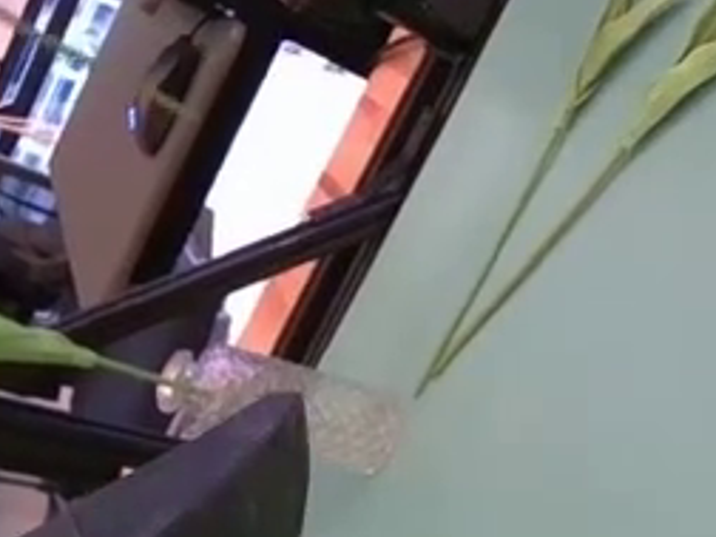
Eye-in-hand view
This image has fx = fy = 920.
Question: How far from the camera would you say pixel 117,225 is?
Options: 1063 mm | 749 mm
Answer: 1063 mm

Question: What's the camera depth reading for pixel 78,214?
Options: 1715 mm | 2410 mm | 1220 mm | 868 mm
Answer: 1220 mm

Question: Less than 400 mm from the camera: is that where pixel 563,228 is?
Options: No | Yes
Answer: No

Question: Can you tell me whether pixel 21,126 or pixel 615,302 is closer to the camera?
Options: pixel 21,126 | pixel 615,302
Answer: pixel 615,302

